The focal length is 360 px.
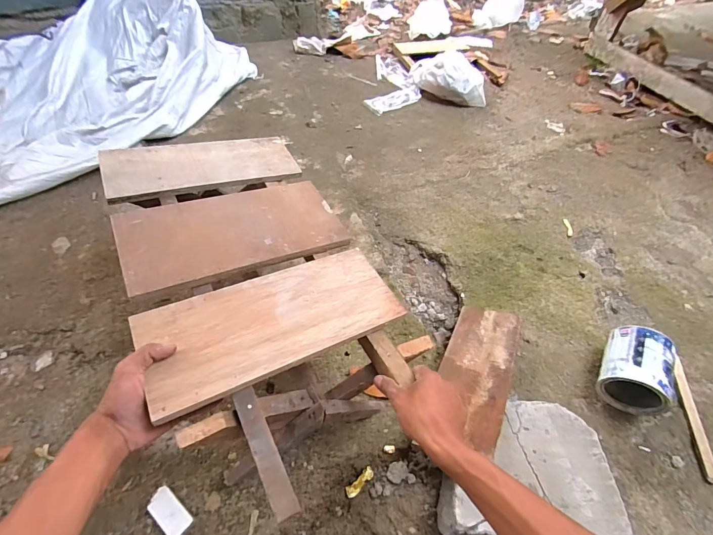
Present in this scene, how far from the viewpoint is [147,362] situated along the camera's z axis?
427 mm

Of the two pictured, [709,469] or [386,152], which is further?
[386,152]

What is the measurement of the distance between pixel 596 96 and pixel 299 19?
4.272ft

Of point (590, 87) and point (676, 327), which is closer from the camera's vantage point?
point (676, 327)

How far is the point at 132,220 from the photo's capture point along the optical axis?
0.58 meters

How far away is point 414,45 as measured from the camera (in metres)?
1.57

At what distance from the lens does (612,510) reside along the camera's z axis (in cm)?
53.3

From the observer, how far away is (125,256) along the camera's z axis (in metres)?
0.53

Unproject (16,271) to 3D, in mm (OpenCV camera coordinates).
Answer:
(-738, 8, 793)

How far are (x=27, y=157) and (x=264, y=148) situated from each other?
69.8 centimetres

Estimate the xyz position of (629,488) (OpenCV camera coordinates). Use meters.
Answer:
(0.468, 0.380, 0.626)

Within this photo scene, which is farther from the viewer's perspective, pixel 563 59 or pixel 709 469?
pixel 563 59

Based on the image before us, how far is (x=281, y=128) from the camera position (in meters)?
1.19

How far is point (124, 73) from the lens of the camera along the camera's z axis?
3.921 feet

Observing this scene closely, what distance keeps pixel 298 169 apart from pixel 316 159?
376 millimetres

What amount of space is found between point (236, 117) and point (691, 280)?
1.39 metres

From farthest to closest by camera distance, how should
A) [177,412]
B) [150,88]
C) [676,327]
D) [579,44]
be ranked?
[579,44], [150,88], [676,327], [177,412]

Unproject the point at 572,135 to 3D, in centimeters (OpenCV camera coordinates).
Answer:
(77.0, -46.9, 129.9)

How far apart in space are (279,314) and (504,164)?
0.95 meters

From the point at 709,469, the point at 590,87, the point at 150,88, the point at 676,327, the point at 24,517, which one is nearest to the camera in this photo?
the point at 24,517

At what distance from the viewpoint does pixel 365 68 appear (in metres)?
1.53

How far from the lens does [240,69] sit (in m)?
1.36

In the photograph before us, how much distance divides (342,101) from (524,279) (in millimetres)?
904
